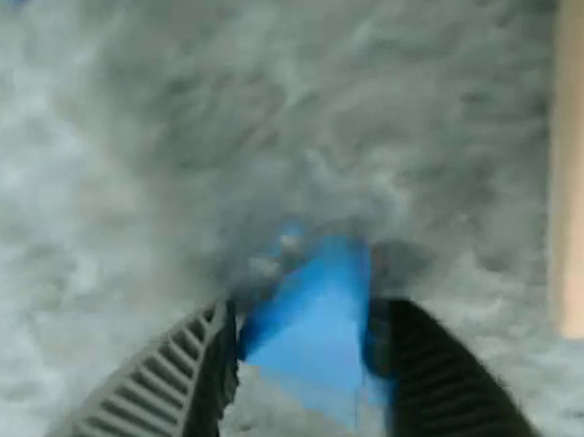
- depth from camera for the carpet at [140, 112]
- 9.5 cm
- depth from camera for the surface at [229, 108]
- 9.4 cm
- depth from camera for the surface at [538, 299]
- 12.6 cm
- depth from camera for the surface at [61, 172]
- 10.3 cm
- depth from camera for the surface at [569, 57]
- 8.7 cm
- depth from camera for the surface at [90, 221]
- 11.0 cm
